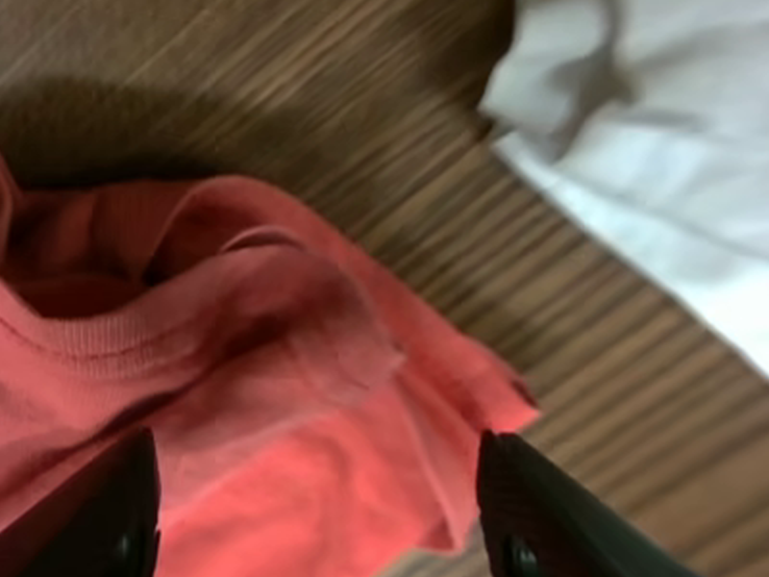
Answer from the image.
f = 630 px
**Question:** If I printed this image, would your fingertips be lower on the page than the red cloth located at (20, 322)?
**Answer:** Yes

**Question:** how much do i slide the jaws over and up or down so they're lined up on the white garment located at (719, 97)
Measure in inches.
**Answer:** Right 2.6 inches, then up 1.9 inches

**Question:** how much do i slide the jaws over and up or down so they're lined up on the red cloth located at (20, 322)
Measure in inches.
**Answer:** Left 2.0 inches, then up 0.6 inches

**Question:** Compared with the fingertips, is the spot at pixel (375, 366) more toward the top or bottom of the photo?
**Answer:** Top

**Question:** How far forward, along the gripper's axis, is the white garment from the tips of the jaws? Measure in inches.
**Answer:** 1.3 inches

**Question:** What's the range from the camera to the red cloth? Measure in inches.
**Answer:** 4.0 inches

